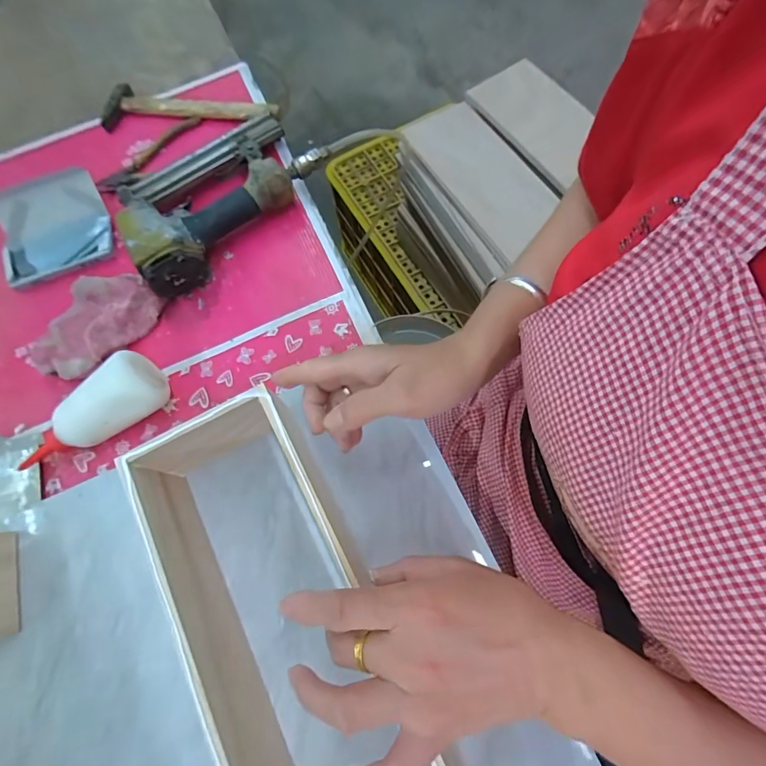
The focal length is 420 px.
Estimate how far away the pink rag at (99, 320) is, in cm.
46.1
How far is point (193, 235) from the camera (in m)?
0.47
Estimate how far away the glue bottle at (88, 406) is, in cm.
40.8
